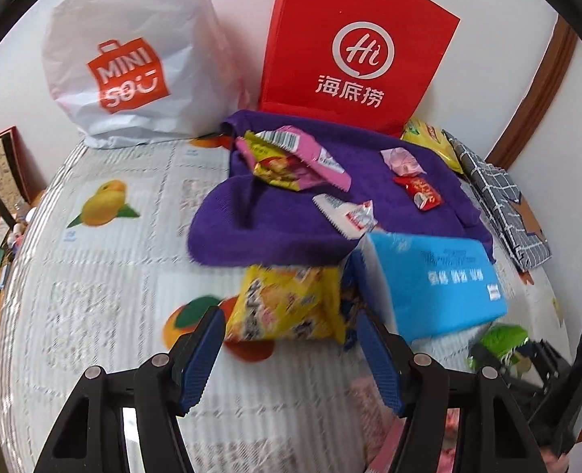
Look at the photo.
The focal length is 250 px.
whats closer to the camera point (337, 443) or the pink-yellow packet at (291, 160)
Point (337, 443) is nearer.
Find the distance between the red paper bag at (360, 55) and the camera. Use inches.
About 9.8in.
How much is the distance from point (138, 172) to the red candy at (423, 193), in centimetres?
That's roughly 35.6cm.
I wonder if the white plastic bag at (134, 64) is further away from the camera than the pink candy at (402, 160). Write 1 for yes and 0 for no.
0
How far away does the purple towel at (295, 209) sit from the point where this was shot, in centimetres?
24.8cm from the camera.
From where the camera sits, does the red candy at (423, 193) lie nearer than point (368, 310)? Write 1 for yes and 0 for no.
0
